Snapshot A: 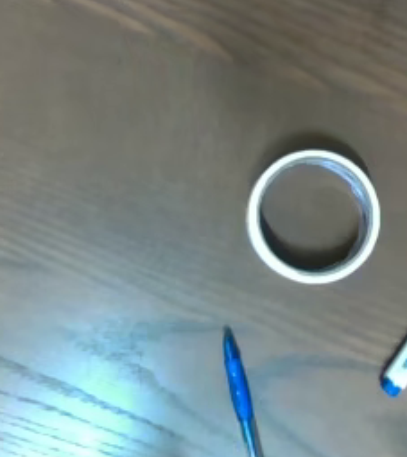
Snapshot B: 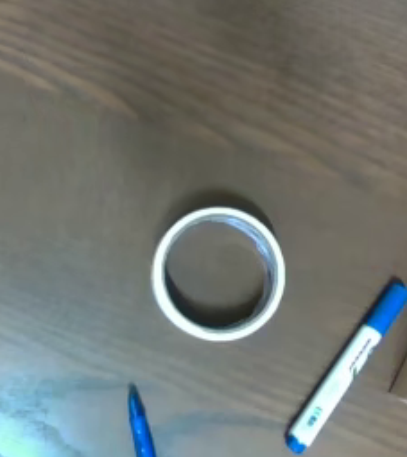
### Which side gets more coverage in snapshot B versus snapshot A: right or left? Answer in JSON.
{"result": "right"}

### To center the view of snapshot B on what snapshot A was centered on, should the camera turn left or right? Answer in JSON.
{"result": "left"}

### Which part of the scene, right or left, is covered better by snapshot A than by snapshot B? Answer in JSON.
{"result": "left"}

